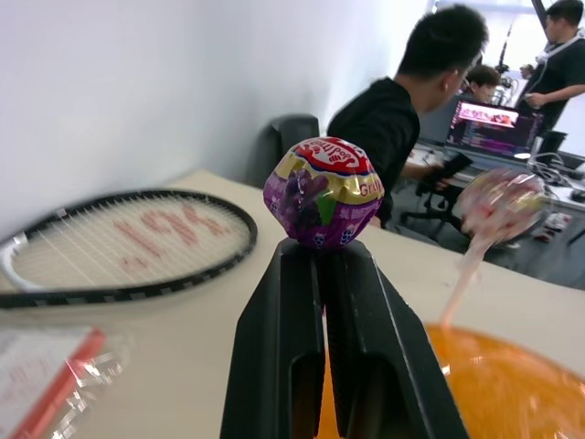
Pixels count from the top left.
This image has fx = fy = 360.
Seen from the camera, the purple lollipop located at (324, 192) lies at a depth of 8 centimetres.
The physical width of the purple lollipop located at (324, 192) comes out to 3 centimetres.
